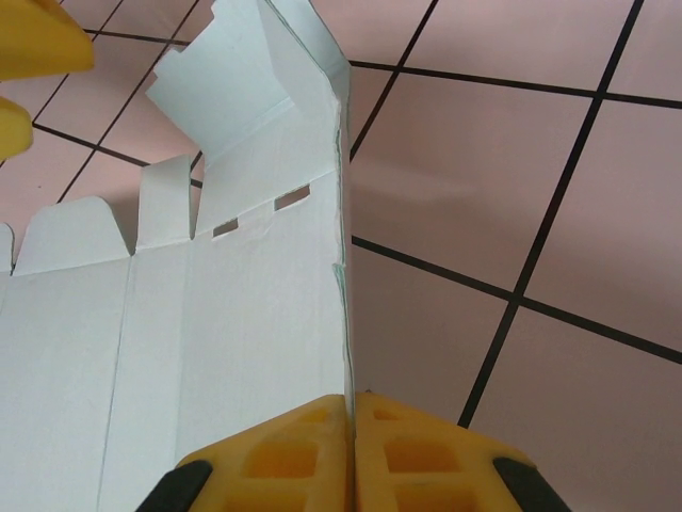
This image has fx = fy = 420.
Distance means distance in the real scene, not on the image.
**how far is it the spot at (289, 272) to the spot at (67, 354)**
Roughly 153 millimeters.

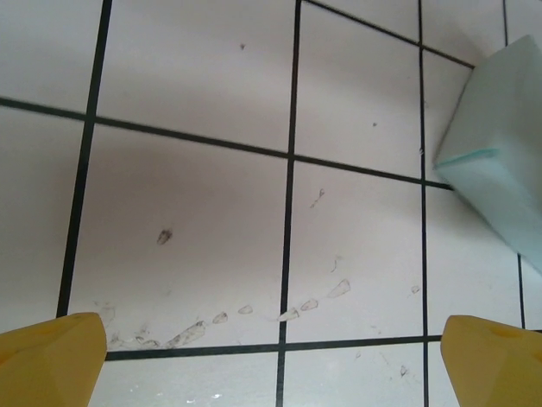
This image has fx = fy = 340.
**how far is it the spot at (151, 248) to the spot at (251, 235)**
Roughly 49 millimeters.

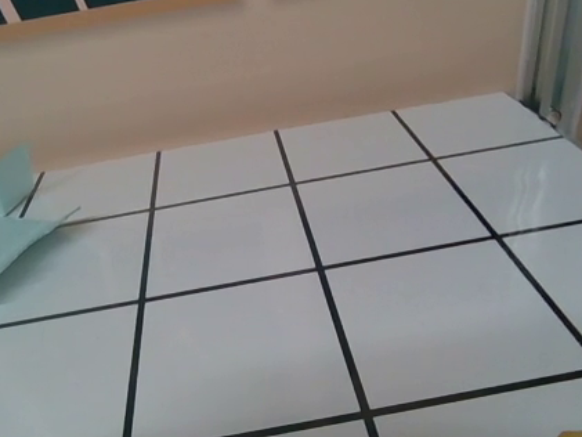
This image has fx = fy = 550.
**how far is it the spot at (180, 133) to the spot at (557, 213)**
Roughly 308 millimeters.

